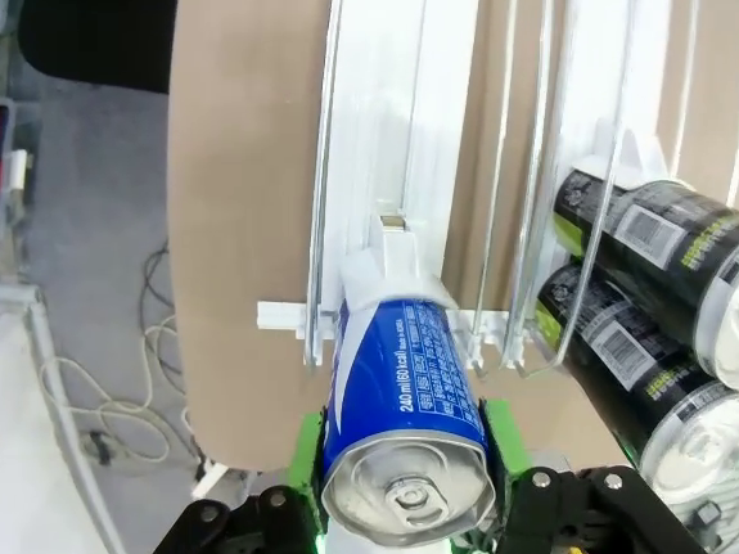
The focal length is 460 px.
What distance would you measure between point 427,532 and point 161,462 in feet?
5.33

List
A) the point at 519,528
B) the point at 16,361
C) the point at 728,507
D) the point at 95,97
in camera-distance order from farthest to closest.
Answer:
the point at 16,361 → the point at 95,97 → the point at 728,507 → the point at 519,528

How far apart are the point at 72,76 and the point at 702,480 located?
92.5 cm

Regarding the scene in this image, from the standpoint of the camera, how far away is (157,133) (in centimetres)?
107.5

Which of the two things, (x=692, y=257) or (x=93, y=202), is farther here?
(x=93, y=202)

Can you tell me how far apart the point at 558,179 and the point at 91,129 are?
1.23 metres

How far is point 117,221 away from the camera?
114.8 cm

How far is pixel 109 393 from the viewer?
1.34 meters

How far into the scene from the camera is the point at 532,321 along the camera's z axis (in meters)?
0.26

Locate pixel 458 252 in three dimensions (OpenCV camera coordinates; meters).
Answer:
(0.049, -0.014, 0.253)

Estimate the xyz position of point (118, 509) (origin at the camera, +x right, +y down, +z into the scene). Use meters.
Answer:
(-1.040, 0.927, 1.540)

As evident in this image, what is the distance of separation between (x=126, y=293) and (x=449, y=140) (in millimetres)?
1246

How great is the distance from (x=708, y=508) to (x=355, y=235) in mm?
797

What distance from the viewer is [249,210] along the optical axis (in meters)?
0.24

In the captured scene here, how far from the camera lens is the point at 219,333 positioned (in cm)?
26.9

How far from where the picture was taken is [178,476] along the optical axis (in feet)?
4.82

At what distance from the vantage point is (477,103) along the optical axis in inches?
8.80

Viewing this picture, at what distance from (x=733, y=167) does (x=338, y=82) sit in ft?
0.86

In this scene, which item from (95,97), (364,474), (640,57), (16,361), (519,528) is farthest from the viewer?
(16,361)

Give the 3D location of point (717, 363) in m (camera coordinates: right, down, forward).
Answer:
(0.111, 0.026, 0.117)

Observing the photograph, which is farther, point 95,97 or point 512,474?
point 95,97

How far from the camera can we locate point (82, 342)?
127.1 centimetres

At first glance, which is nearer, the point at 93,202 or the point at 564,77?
the point at 564,77
